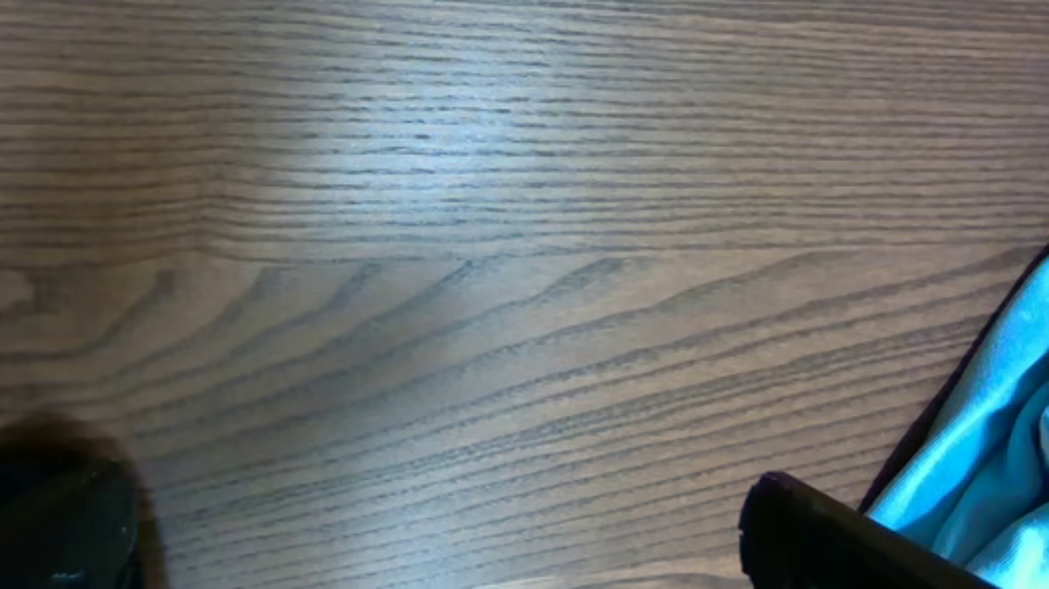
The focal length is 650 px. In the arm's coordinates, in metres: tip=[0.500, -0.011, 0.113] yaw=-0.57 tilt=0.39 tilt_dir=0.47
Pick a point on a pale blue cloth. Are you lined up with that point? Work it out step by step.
Pale blue cloth: pixel (976, 500)
Spot straight below the gripper: (365, 326)
Offset right in the image ≈ 0.252 m
Offset up in the image ≈ -0.081 m
Image right, in the arm's axes = (cos(yaw), sin(yaw)) = (cos(-0.57), sin(-0.57)) = (0.842, -0.540)
Image up, in the arm's axes = (-sin(yaw), cos(yaw)) = (0.540, 0.842)
Move = offset right × image right + offset up × image up = 0.252 × (0.842, -0.540) + (-0.081) × (0.540, 0.842) = (0.168, -0.204) m
Target = tip + move = (0.500, -0.011) + (0.168, -0.204) = (0.668, -0.215) m
Length of the move = √(0.168² + (-0.204)²) = 0.264 m
Lined up (within 0.02 m)? 0.264 ≥ 0.02, so no
